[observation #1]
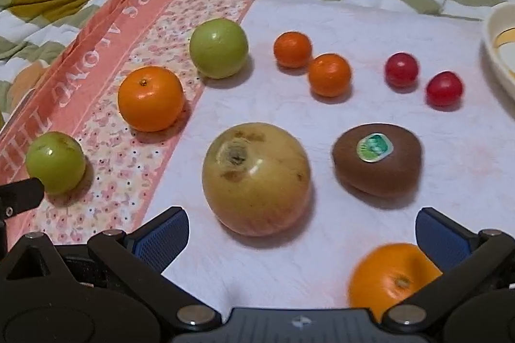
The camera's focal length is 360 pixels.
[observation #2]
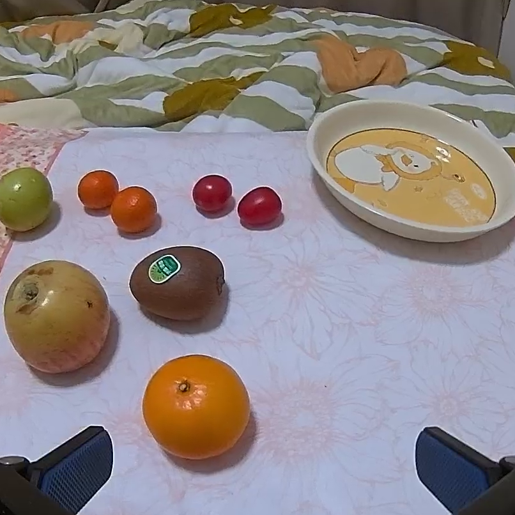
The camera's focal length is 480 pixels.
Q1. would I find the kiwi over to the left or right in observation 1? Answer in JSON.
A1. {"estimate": "right"}

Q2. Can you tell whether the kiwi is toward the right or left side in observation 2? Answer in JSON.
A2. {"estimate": "left"}

